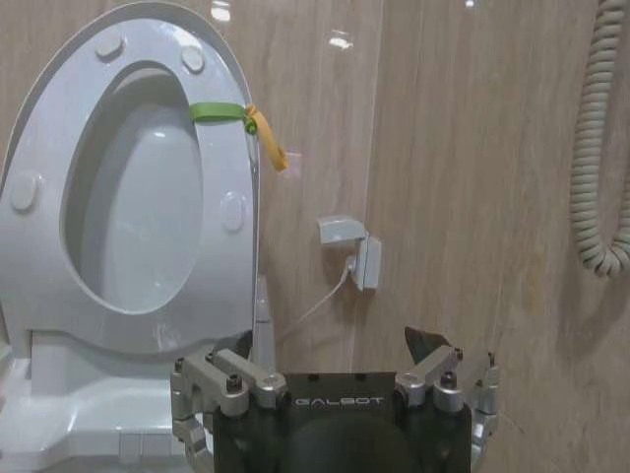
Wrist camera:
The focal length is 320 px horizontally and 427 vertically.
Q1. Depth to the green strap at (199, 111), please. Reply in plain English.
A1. The depth of the green strap at (199, 111) is 514 mm.

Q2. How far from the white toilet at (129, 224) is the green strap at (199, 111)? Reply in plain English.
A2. The straight-line distance between the green strap at (199, 111) and the white toilet at (129, 224) is 199 mm.

